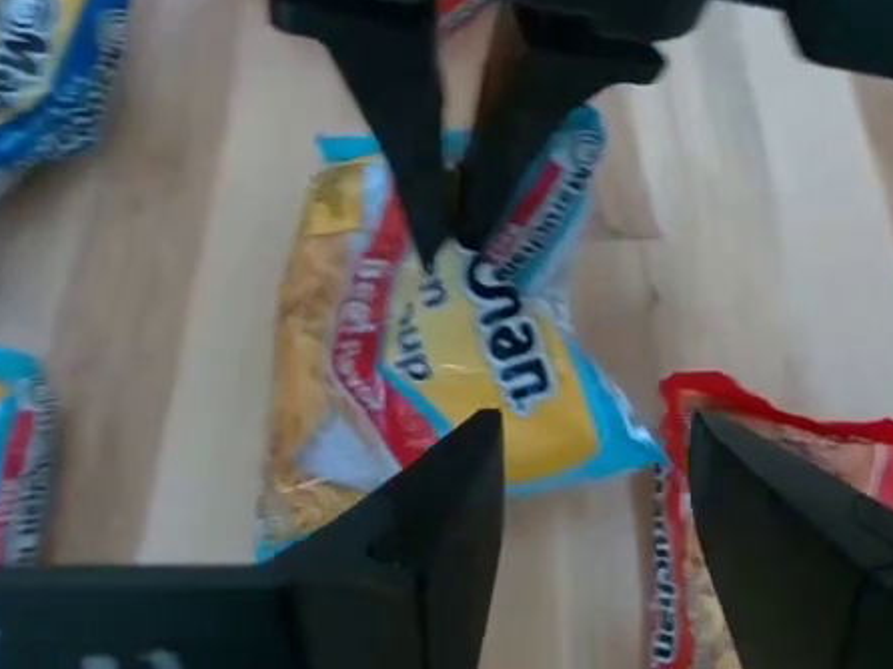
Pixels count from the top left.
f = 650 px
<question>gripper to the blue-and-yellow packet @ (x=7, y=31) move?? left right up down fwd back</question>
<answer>19.3 centimeters to the left, 7.5 centimeters up, 14.5 centimeters forward</answer>
